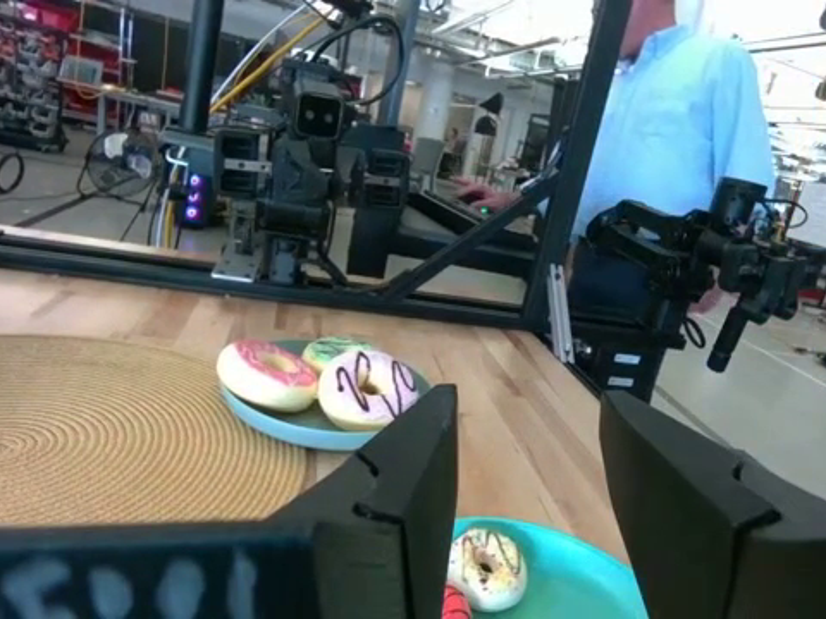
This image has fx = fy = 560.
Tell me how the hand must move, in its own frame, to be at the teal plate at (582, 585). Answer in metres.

0.036 m to the right, then 0.160 m down, then 0.111 m forward

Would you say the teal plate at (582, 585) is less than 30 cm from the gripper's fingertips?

Yep

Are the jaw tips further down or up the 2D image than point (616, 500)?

Up

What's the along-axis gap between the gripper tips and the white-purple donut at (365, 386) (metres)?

0.261 m

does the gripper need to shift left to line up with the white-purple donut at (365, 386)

Yep

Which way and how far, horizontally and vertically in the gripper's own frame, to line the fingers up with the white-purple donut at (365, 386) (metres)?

0.098 m to the left, then 0.130 m down

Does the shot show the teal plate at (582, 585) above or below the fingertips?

Below

